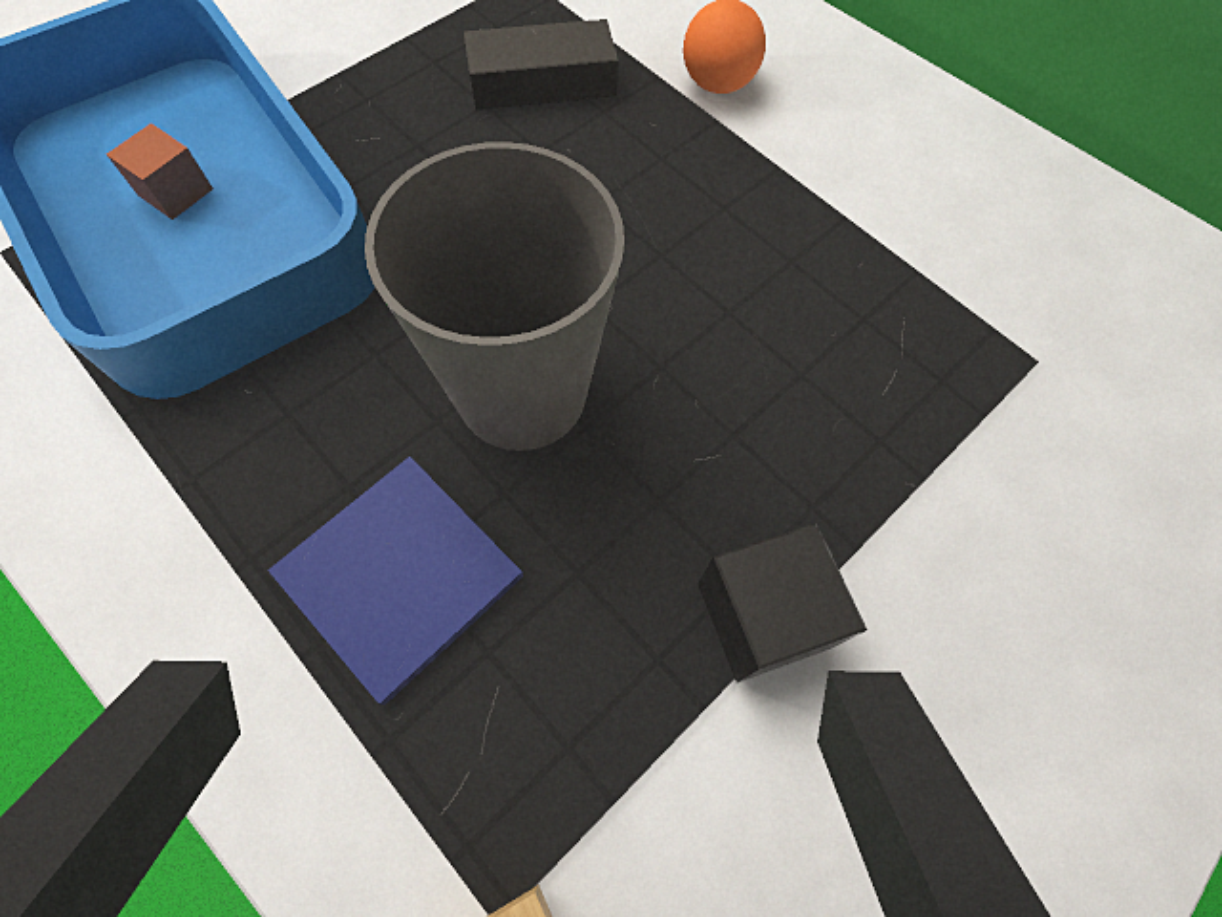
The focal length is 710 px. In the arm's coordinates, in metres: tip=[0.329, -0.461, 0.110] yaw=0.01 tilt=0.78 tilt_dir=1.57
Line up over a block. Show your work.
Block: pixel (778, 602)
Going straight down, the gripper lands at: (565, 744)
Offset right in the image ≈ 0.079 m
Offset up in the image ≈ 0.049 m
Image right, in the arm's axes = (cos(yaw), sin(yaw)) = (cos(0.01), sin(0.01)) = (1.000, 0.010)
Image up, in the arm's axes = (-sin(yaw), cos(yaw)) = (-0.010, 1.000)
Move = offset right * image right + offset up * image up = 0.079 * (1.000, 0.010) + 0.049 * (-0.010, 1.000) = (0.079, 0.050) m
Target = tip + move = (0.329, -0.461) + (0.079, 0.050) = (0.408, -0.411) m
Distance to move = sqrt(0.079^2 + 0.050^2) = 0.093 m
Lined up before moving (within 0.02 m)? 0.093 >= 0.02, so no
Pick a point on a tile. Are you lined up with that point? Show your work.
Tile: pixel (396, 577)
Going straight down, the gripper lands at: (565, 744)
Offset right in the image ≈ -0.074 m
Offset up in the image ≈ 0.065 m
Image right, in the arm's axes = (cos(yaw), sin(yaw)) = (cos(0.01), sin(0.01)) = (1.000, 0.010)
Image up, in the arm's axes = (-sin(yaw), cos(yaw)) = (-0.010, 1.000)
Move = offset right * image right + offset up * image up = -0.074 * (1.000, 0.010) + 0.065 * (-0.010, 1.000) = (-0.075, 0.064) m
Target = tip + move = (0.329, -0.461) + (-0.075, 0.064) = (0.254, -0.397) m
Distance to move = sqrt((-0.075)^2 + 0.064^2) = 0.099 m
Lined up (within 0.02 m)? 0.099 >= 0.02, so no
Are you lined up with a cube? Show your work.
Cube: pixel (161, 170)
Going straight down, the gripper lands at: (565, 744)
Offset right in the image ≈ -0.218 m
Offset up in the image ≈ 0.268 m
Image right, in the arm's axes = (cos(yaw), sin(yaw)) = (cos(0.01), sin(0.01)) = (1.000, 0.010)
Image up, in the arm's axes = (-sin(yaw), cos(yaw)) = (-0.010, 1.000)
Move = offset right * image right + offset up * image up = -0.218 * (1.000, 0.010) + 0.268 * (-0.010, 1.000) = (-0.221, 0.266) m
Target = tip + move = (0.329, -0.461) + (-0.221, 0.266) = (0.108, -0.195) m
Distance to move = sqrt((-0.221)^2 + 0.266^2) = 0.346 m
Lined up (within 0.02 m)? 0.346 >= 0.02, so no
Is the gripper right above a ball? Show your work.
Ball: pixel (724, 46)
Going straight down, the gripper lands at: (565, 744)
Offset right in the image ≈ 0.077 m
Offset up in the image ≈ 0.370 m
Image right, in the arm's axes = (cos(yaw), sin(yaw)) = (cos(0.01), sin(0.01)) = (1.000, 0.010)
Image up, in the arm's axes = (-sin(yaw), cos(yaw)) = (-0.010, 1.000)
Move = offset right * image right + offset up * image up = 0.077 * (1.000, 0.010) + 0.370 * (-0.010, 1.000) = (0.073, 0.371) m
Target = tip + move = (0.329, -0.461) + (0.073, 0.371) = (0.402, -0.090) m
Distance to move = sqrt(0.073^2 + 0.371^2) = 0.378 m
Lined up (within 0.02 m)? 0.378 >= 0.02, so no
